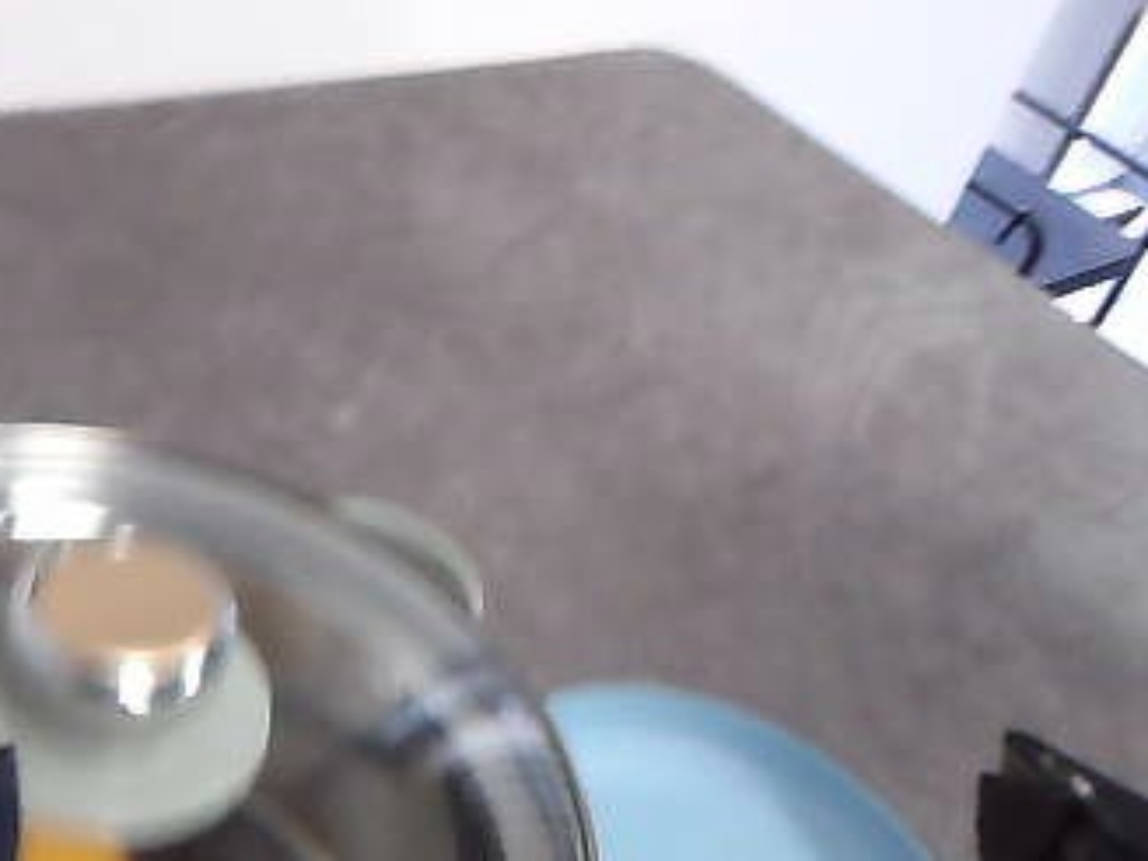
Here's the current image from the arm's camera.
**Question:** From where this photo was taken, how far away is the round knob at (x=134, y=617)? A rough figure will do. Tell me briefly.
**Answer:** Relative to the camera, the round knob at (x=134, y=617) sits at a depth of 33 cm.

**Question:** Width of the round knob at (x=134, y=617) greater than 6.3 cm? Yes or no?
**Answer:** No

